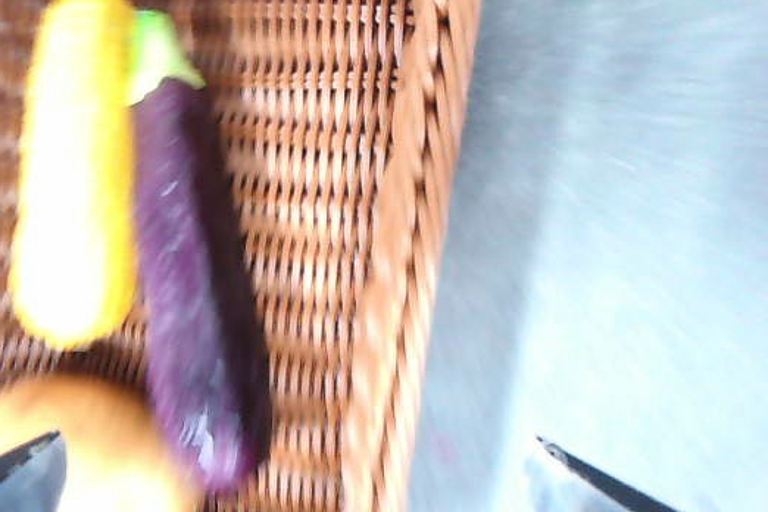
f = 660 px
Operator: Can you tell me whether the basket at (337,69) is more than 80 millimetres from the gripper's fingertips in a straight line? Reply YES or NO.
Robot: YES.
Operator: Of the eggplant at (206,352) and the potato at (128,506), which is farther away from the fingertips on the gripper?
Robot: The potato.
